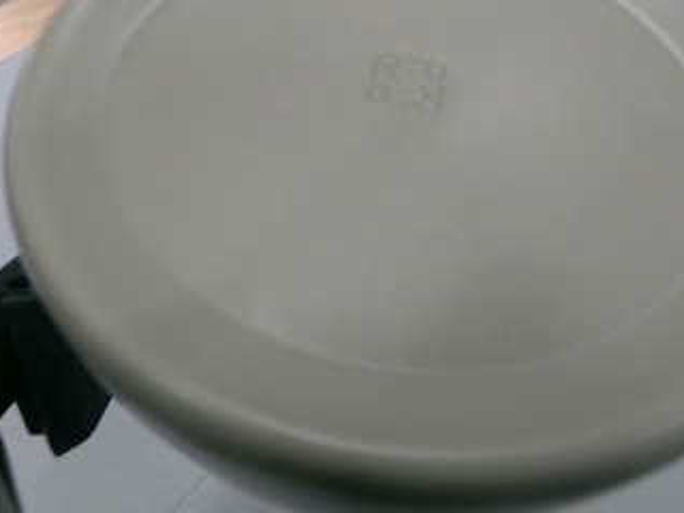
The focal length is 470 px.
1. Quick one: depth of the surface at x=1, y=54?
about 33.1 cm
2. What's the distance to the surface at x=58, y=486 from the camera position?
about 18.0 cm
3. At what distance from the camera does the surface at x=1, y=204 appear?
about 24.5 cm
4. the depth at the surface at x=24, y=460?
about 18.5 cm
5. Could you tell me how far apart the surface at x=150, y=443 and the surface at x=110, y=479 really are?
about 1.9 cm
